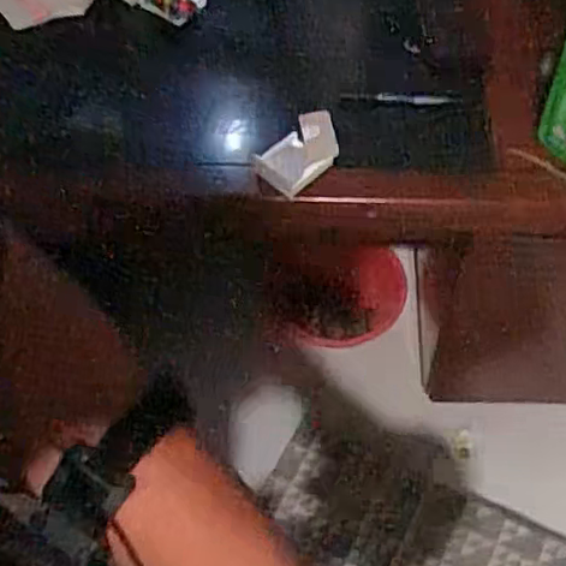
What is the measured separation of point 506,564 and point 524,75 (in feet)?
2.400

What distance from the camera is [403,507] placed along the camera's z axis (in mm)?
1247

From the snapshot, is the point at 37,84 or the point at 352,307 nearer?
the point at 37,84

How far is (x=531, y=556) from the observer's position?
1.176m

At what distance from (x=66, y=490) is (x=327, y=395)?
1.040 metres

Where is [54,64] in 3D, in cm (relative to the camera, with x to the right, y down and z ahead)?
(-27.7, -26.7, 94.6)

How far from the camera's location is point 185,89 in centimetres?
93.9

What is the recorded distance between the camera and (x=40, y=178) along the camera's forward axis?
40.77 inches

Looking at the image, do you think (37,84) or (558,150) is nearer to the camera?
(558,150)

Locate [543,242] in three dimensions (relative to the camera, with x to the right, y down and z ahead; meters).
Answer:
(0.388, -0.061, 1.120)

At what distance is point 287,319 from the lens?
4.611 ft

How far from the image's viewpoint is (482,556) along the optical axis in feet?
3.902

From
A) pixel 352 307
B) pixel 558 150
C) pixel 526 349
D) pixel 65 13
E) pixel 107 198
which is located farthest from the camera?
pixel 352 307

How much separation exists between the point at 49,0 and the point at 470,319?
0.787 m

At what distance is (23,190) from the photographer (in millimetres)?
1033

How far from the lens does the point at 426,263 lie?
1277 millimetres

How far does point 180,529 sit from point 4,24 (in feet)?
2.542

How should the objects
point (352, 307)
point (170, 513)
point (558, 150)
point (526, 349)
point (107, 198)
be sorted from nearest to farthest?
1. point (170, 513)
2. point (558, 150)
3. point (107, 198)
4. point (526, 349)
5. point (352, 307)

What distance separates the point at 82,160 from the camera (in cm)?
101.6

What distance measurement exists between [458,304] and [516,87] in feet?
1.218

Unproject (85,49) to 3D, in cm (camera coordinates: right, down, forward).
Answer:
(-23.7, -28.1, 93.2)

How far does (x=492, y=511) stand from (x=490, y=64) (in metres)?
0.693

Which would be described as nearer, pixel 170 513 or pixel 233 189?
pixel 170 513
